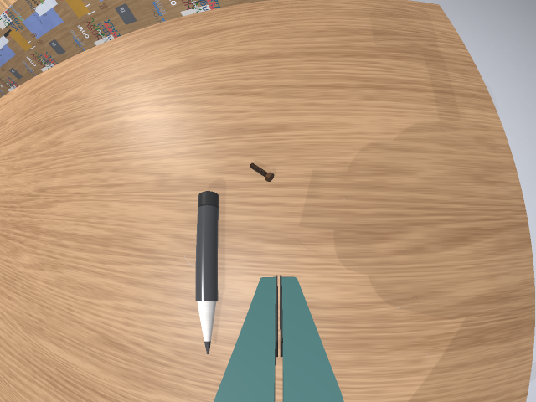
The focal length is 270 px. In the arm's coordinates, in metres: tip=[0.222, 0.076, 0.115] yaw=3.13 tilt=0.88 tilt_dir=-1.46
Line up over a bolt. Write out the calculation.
Bolt: at (262, 172)
Where the gripper would land if lowered straight down: (291, 289)
Error right in the image: about -0.017 m
Error up in the image: about 0.081 m
Image right, in the arm's axes = (cos(yaw), sin(yaw)) = (cos(3.13), sin(3.13)) = (-1.000, 0.012)
Image up, in the arm's axes = (-sin(yaw), cos(yaw)) = (-0.012, -1.000)
Move = error right * image right + error up * image up = -0.017 * (-1.000, 0.012) + 0.081 * (-0.012, -1.000) = (0.016, -0.081) m
New position = tip + move = (0.222, 0.076) + (0.016, -0.081) = (0.238, -0.005) m
Distance to move = sqrt(0.016^2 + (-0.081)^2) = 0.083 m
Lined up to begin with (within 0.02 m)? 0.083 >= 0.02, so no
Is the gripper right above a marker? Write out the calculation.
Marker: at (207, 261)
Where the gripper would land if lowered straight down: (291, 289)
Error right in the image: about -0.051 m
Error up in the image: about 0.016 m
Image right, in the arm's axes = (cos(yaw), sin(yaw)) = (cos(3.13), sin(3.13)) = (-1.000, 0.012)
Image up, in the arm's axes = (-sin(yaw), cos(yaw)) = (-0.012, -1.000)
Move = error right * image right + error up * image up = -0.051 * (-1.000, 0.012) + 0.016 * (-0.012, -1.000) = (0.051, -0.017) m
New position = tip + move = (0.222, 0.076) + (0.051, -0.017) = (0.273, 0.059) m
Distance to move = sqrt(0.051^2 + (-0.017)^2) = 0.054 m
Lined up (within 0.02 m)? 0.054 >= 0.02, so no
